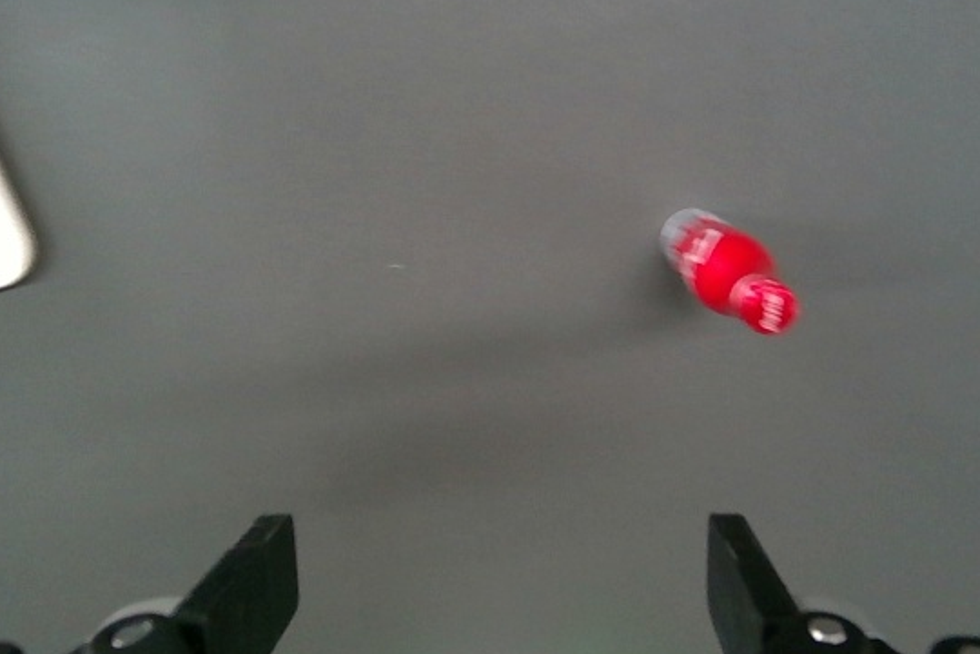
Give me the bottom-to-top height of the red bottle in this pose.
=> Its top is 18.8 centimeters up.
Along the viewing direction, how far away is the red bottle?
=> Roughly 41.4 centimeters.
